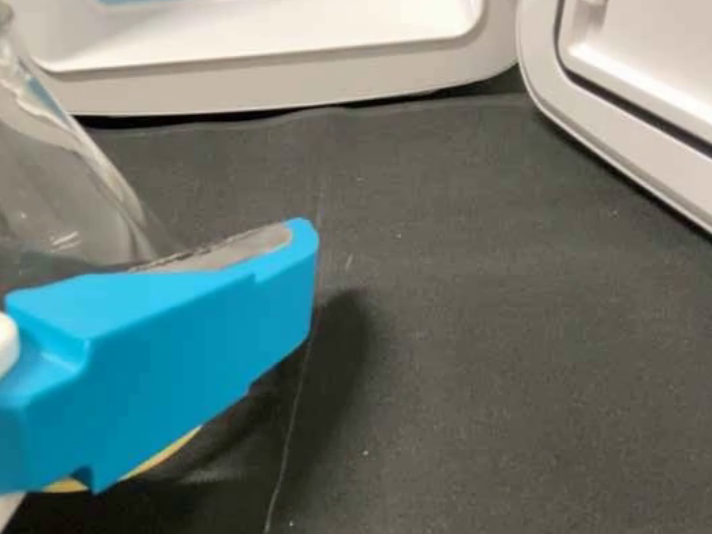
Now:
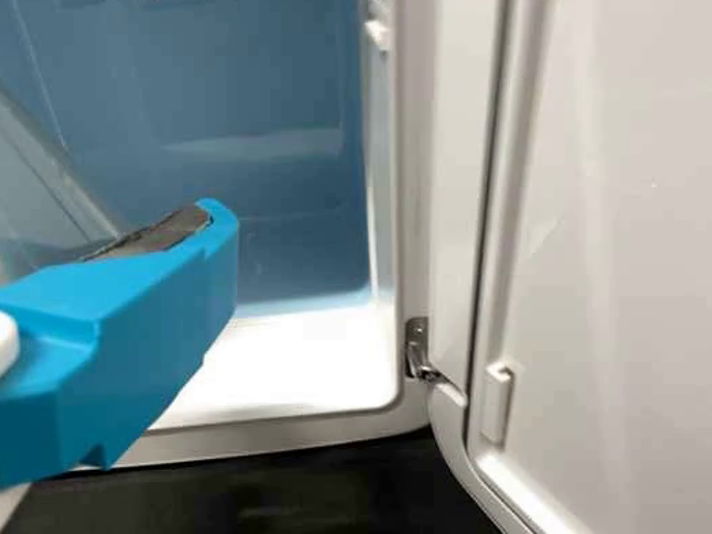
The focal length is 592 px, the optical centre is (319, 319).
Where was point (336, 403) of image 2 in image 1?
[410, 35]
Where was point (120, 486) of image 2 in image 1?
[182, 132]
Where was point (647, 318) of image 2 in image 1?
out of view
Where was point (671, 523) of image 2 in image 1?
out of view
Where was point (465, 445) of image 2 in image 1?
[556, 41]
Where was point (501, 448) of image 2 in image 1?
[599, 24]
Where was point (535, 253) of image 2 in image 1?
out of view
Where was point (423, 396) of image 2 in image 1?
[510, 21]
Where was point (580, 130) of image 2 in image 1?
out of view
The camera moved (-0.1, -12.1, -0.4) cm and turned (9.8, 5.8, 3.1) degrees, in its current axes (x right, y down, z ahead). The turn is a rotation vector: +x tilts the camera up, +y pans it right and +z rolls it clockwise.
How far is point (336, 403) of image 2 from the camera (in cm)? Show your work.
In image 1: (410, 35)
Lens distortion: small
Corrected for the turn = (410, 35) rotated by (-9.8, -5.8, -3.1) degrees = (334, 151)
Disparity in y = 151 − 403 = -252 px
Pixels from centre = 151 − 319 = -168 px
Depth = (focal length × move down − pixels from centre × move ahead) ÷ disparity = (592 × (-12.1) − (-168) × (-0.4)) ÷ (-252) = (-7163.2 − 67.2) ÷ (-252) = -7230.4 ÷ (-252) = 28.7 cm
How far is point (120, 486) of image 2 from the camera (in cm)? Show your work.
In image 1: (182, 132)
Lens distortion: small
Corrected for the turn = (182, 132) rotated by (-9.8, -5.8, -3.1) degrees = (116, 244)
Disparity in y = 244 − 486 = -242 px
Pixels from centre = 244 − 319 = -75 px
Depth = (focal length × move down − pixels from centre × move ahead) ÷ disparity = (592 × (-12.1) − (-75) × (-0.4)) ÷ (-242) = (-7163.2 − 30) ÷ (-242) = -7193.2 ÷ (-242) = 29.7 cm
